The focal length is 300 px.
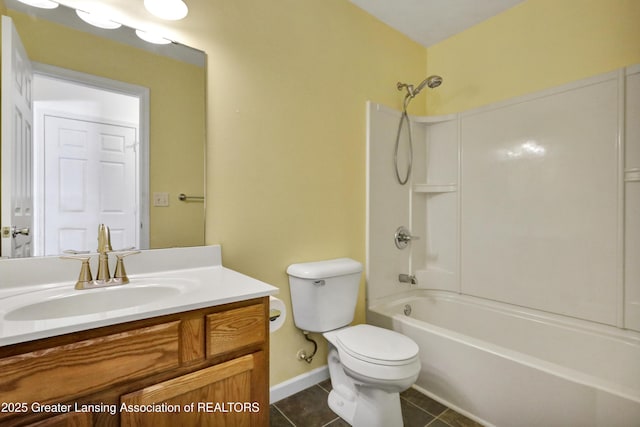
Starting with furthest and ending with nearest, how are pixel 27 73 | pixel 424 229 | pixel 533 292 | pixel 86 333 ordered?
pixel 424 229 → pixel 533 292 → pixel 27 73 → pixel 86 333

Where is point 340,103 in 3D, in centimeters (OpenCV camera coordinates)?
(13, -72, 198)

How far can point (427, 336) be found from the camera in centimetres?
173

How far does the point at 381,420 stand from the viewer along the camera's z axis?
141cm

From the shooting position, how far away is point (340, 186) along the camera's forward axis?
199 cm

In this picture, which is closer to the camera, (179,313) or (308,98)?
(179,313)

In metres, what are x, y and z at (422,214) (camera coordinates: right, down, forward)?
(0.84, 0.01, 2.48)

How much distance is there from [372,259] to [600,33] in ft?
6.27

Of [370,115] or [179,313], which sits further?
[370,115]

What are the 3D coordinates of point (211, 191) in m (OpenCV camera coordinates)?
(-0.53, -0.11, 1.47)

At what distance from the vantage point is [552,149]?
1884mm

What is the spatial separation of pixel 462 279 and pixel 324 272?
1.24m

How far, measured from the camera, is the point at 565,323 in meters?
1.81

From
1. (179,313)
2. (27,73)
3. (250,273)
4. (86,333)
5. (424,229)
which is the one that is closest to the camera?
(86,333)

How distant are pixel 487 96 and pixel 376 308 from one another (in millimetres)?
1740

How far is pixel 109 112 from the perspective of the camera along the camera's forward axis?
4.09 ft

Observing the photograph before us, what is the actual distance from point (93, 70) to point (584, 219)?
2.60 m

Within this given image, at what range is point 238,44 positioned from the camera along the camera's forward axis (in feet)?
5.08

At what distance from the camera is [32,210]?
3.61ft

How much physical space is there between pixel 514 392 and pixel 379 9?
7.88 feet

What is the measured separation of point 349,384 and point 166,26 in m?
2.00

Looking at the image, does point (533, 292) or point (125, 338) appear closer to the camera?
point (125, 338)

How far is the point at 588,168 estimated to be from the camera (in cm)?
175
